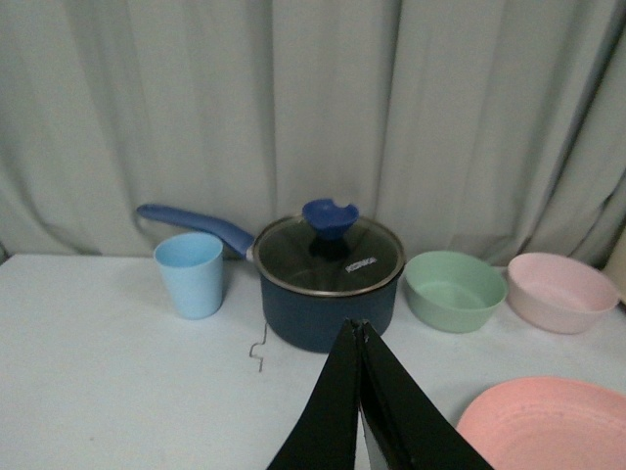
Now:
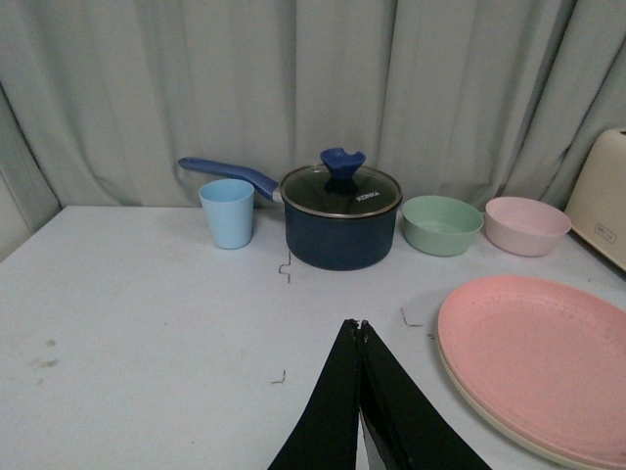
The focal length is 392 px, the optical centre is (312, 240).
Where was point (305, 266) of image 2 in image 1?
[283, 346]
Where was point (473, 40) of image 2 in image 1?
[496, 69]
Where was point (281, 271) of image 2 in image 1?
[252, 354]
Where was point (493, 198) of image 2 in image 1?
[517, 254]
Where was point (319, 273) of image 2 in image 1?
[300, 357]
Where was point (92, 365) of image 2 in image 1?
out of view
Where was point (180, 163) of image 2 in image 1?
[140, 211]
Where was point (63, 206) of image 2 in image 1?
[9, 254]
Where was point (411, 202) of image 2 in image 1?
[416, 260]
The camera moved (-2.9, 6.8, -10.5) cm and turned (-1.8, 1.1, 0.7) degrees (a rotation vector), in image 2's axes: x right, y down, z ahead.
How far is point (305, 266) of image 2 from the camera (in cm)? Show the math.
Same point in image 1: (283, 346)
Lens distortion: small
Without the rotation = (283, 346) rotated by (1.8, -1.1, -0.7) degrees = (277, 333)
Disparity in y = 333 - 266 = 67 px
Pixels from centre = 333 - 240 = 93 px
Depth = (focal length * move down - pixels from centre * move ahead) / disparity = (392 * 6.8 - 93 * (-10.5)) / 67 = (2665.6 - (-976.5)) / 67 = 3642.1 / 67 = 54.4 cm
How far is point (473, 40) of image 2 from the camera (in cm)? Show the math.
Same point in image 1: (496, 69)
Lens distortion: small
Without the rotation = (496, 69) rotated by (1.8, -1.1, -0.7) degrees = (487, 54)
Disparity in x = 487 - 473 = 14 px
Pixels from centre = 487 - 312 = 175 px
Depth = (focal length * move right - pixels from centre * move ahead) / disparity = (392 * (-2.9) - 175 * (-10.5)) / 14 = (-1136.8 - (-1837.5)) / 14 = 700.7 / 14 = 50.1 cm
